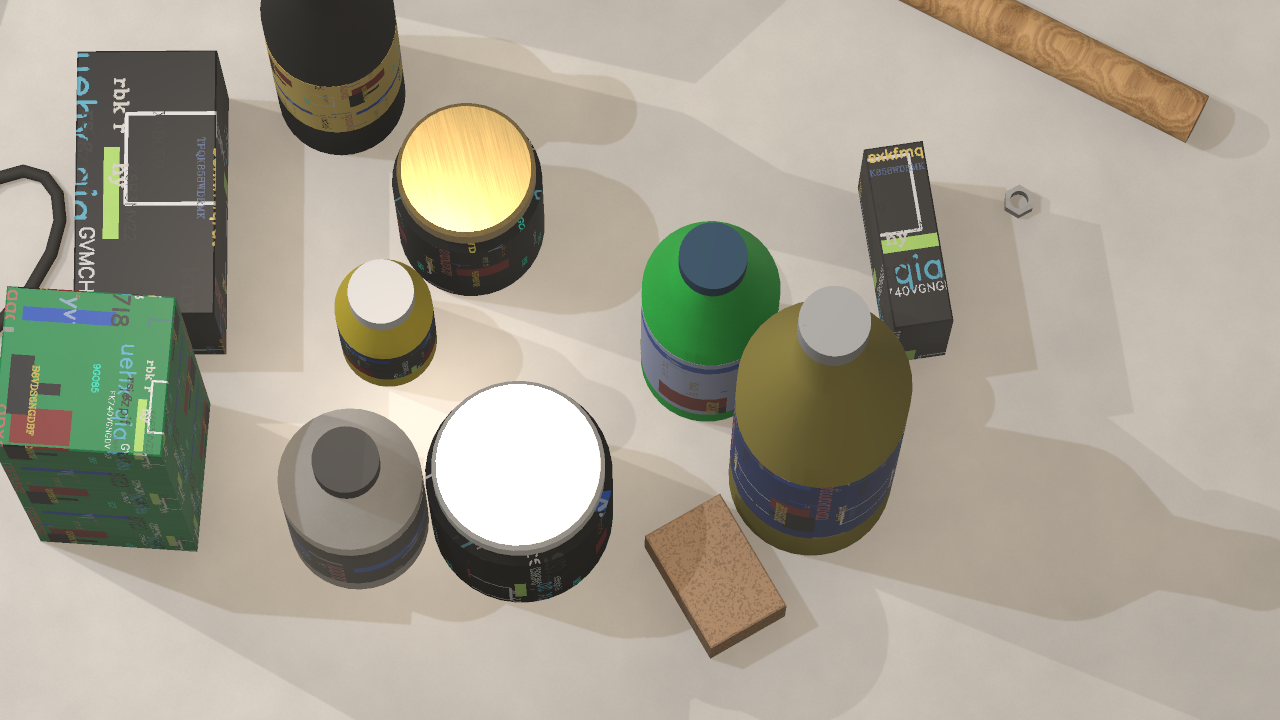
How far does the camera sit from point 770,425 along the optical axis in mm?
2356

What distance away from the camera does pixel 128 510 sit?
2.463 metres

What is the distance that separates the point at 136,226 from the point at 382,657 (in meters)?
0.229

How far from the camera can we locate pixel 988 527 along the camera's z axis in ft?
8.367

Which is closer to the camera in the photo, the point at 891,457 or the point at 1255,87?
the point at 891,457

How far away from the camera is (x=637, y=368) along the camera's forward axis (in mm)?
2567

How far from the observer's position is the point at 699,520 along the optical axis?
2522 millimetres

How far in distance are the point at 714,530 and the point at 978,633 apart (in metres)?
0.132

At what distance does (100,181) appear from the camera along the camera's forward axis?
2505mm

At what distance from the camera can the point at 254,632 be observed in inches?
99.91

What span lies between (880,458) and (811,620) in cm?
17.4

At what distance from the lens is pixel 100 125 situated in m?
2.511

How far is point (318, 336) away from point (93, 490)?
18.5 centimetres

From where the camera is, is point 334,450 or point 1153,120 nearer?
point 334,450

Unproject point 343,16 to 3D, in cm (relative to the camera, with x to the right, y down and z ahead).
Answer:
(-13.1, -15.2, 242.6)

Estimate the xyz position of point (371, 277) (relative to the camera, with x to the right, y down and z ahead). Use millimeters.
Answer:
(-121, -37, 2481)

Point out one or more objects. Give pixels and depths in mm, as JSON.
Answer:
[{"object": "jar", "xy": [520, 491], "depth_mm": 2439}]
